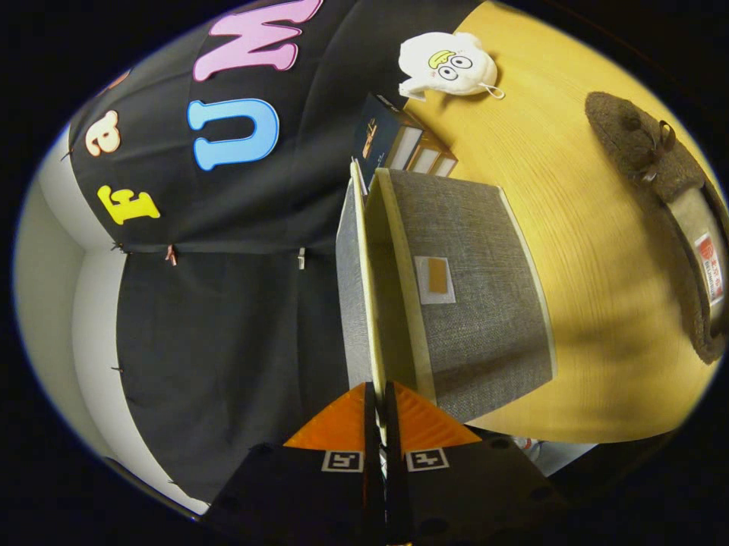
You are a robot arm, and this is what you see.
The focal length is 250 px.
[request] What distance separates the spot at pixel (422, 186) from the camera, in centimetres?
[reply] 22.5 cm.
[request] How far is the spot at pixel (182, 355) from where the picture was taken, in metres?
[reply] 0.858 m.
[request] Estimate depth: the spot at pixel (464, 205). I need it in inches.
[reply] 9.1 in.
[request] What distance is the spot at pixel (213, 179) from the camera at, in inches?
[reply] 30.7 in.
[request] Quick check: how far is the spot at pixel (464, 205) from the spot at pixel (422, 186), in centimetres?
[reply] 4.9 cm.
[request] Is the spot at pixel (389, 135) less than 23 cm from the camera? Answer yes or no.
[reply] No.
